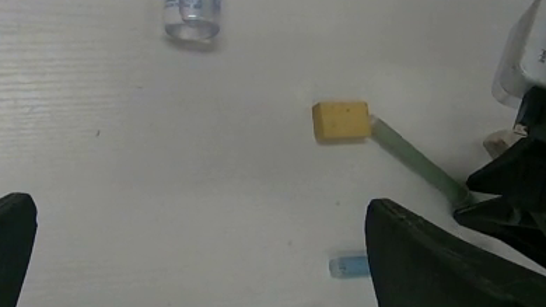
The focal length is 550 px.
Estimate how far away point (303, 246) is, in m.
0.322
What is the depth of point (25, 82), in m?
0.295
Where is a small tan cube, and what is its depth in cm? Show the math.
Pixel: (339, 121)
Endpoints: (314, 121), (370, 121)
Size in pixels = 370 - 314 = 56 px
Real size ≈ 3.5 cm
Depth = focal length × real size / size in pixels = 550 × 3.5 / 56 = 34.4 cm
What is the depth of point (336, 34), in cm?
35.3
